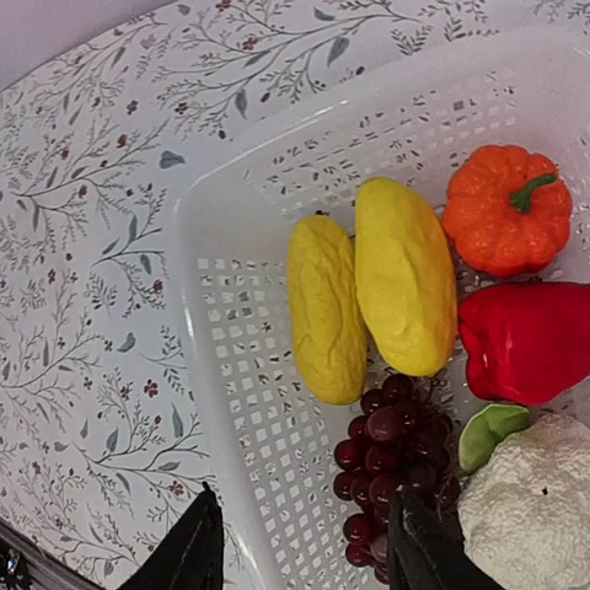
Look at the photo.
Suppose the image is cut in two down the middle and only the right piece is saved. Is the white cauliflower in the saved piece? yes
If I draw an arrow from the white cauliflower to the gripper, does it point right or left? left
